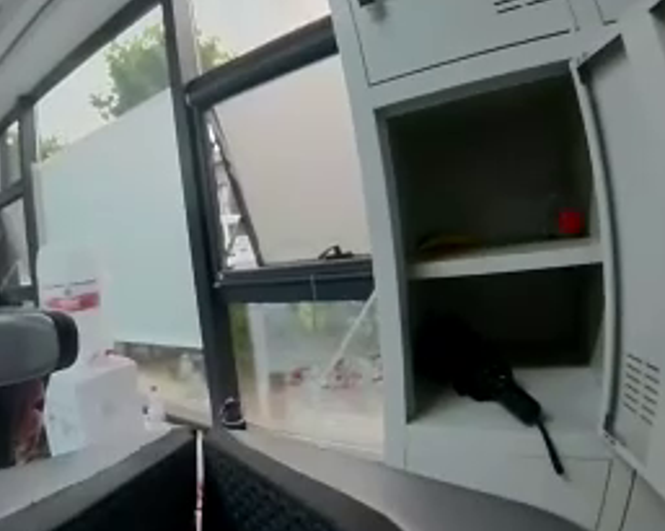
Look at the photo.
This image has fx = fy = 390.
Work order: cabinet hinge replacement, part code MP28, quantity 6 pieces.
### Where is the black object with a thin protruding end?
It is on the lower shelf of the open cabinet, sticking out over the front edge.

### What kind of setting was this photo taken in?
It is an indoor space beside a row of dark-framed windows, with trees visible outside.

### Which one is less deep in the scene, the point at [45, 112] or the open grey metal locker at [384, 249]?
the open grey metal locker at [384, 249]

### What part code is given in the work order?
The part code is MP28.

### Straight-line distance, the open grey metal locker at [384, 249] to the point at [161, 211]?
1.46m

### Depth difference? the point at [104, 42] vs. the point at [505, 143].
0.92m

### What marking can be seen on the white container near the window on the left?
It has a red band across it.

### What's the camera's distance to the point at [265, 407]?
1.69m

